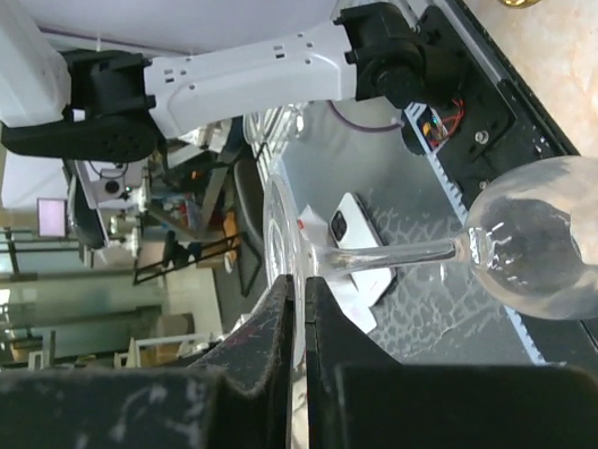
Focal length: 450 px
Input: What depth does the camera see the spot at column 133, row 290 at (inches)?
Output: That's 185.6 in.
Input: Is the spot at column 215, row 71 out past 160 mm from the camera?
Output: yes
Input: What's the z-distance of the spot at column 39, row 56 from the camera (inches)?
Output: Around 13.6 in.
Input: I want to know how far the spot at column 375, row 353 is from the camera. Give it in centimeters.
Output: 8.0 cm or so.
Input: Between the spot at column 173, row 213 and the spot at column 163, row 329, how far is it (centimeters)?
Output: Approximately 134.8 cm.
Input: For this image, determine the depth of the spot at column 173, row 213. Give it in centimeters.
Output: Approximately 406.4 cm.
